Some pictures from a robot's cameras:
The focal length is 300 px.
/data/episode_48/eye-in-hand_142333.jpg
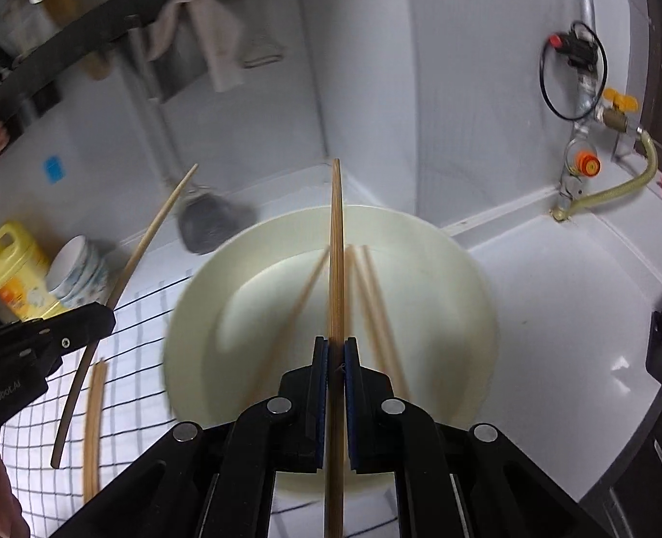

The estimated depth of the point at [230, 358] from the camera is 276mm.
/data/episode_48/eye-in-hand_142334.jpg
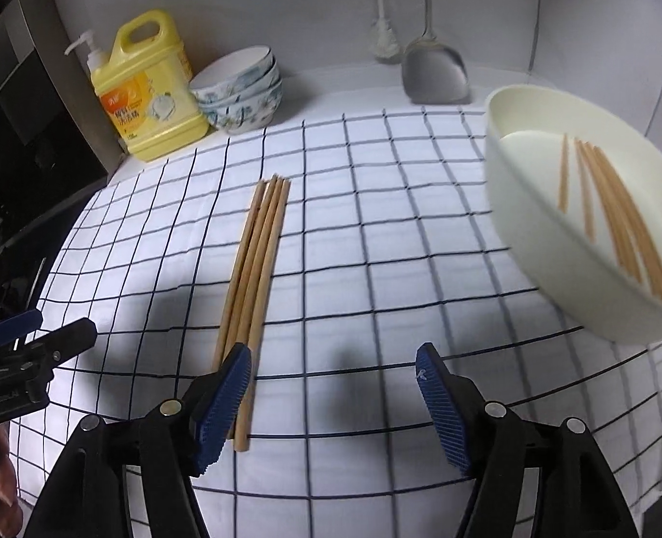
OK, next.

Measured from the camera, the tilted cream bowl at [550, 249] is 147mm away.
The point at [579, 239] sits 116mm from the camera.
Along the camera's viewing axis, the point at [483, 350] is 169mm out.
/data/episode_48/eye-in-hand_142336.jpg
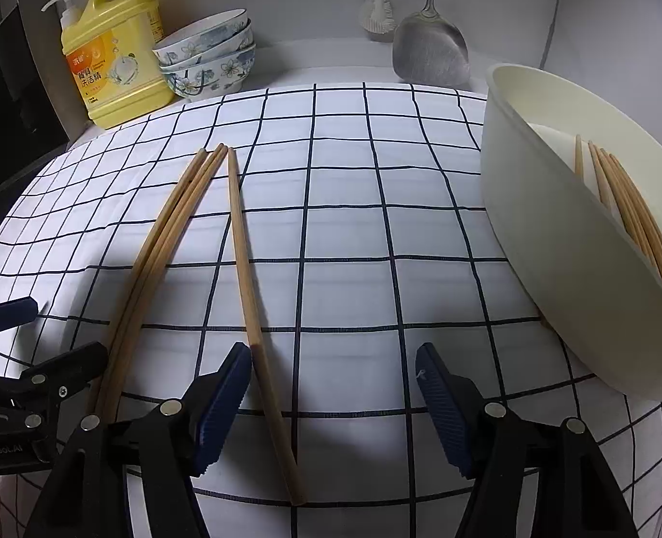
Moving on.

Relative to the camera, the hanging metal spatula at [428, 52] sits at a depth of 254mm.
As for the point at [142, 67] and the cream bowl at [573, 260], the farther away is the point at [142, 67].
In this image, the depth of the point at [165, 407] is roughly 69mm.
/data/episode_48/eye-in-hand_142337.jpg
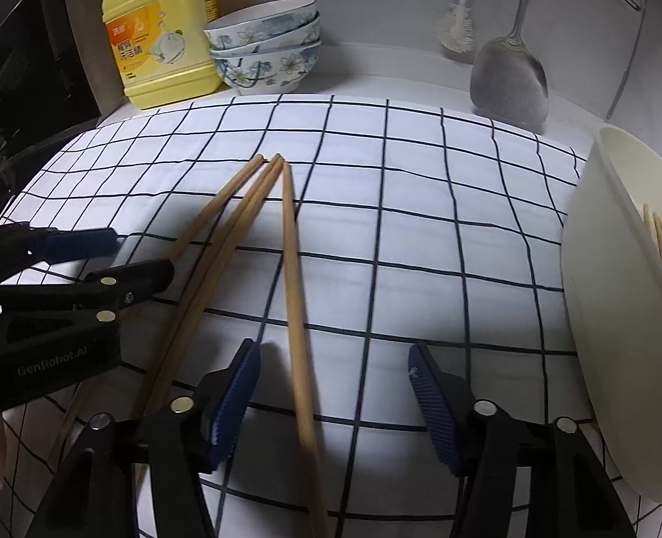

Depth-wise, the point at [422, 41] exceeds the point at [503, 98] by 37mm.
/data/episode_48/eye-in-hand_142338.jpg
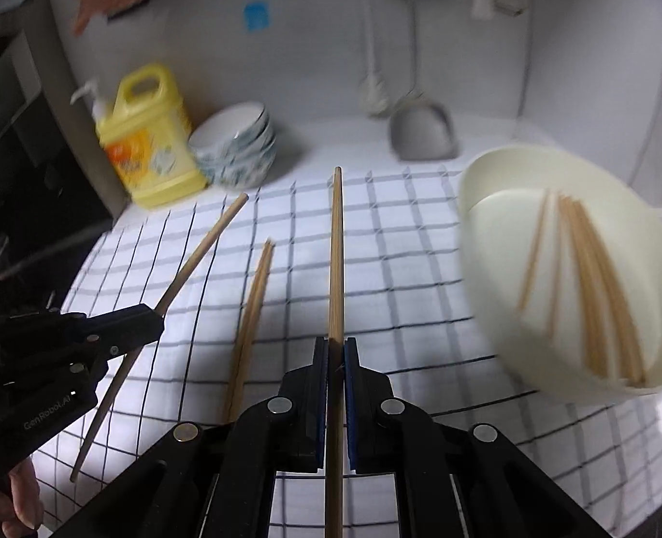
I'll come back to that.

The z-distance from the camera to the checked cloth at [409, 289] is 265mm.
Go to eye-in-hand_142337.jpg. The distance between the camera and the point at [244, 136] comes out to 217mm.
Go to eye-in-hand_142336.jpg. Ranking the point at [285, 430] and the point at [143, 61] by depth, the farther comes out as the point at [143, 61].
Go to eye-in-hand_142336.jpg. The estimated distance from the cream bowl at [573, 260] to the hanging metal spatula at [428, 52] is 290mm.
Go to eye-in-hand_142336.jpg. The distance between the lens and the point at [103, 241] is 171mm.
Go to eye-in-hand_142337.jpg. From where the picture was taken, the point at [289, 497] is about 88mm away.
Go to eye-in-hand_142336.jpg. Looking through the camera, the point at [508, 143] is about 114mm away.
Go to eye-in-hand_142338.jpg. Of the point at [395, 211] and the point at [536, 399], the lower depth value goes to the point at [536, 399].
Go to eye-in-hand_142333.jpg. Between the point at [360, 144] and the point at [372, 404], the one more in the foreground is the point at [372, 404].
